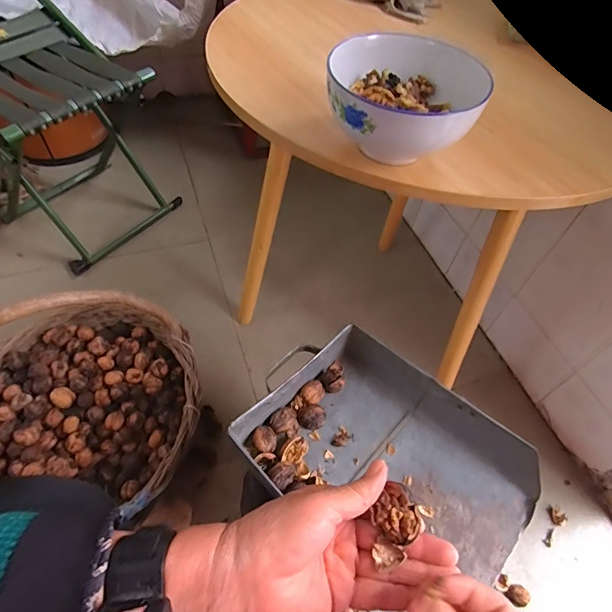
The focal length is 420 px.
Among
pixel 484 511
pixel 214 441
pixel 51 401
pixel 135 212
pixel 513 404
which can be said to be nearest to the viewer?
pixel 484 511

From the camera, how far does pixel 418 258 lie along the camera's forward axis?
3.888 feet

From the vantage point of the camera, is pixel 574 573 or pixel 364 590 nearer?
pixel 364 590

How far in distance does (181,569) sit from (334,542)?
108 millimetres

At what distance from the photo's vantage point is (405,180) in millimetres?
377

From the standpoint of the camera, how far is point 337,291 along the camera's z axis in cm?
110.1

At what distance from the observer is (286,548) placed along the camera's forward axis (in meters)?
0.259

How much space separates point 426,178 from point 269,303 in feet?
2.313

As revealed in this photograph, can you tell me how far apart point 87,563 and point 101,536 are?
0.015 metres

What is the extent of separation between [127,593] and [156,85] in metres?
1.746

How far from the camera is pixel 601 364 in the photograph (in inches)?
30.13

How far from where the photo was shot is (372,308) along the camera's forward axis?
43.05 inches

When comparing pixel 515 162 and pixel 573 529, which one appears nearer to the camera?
pixel 515 162

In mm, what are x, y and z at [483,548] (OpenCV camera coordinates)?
(214, 294, 504)

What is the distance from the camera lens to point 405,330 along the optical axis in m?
1.068

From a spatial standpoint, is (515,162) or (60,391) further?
(60,391)

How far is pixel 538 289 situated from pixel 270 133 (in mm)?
682

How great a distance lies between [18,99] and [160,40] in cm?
38.8

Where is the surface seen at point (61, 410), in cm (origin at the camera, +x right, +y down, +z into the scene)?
(-42.7, 18.3, 72.7)

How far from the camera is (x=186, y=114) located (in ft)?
5.274

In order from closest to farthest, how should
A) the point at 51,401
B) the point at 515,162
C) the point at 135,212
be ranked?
the point at 515,162, the point at 51,401, the point at 135,212

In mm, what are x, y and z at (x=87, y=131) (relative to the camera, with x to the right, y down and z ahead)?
(-702, -559, 1337)

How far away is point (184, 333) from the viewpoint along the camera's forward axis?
76.8cm
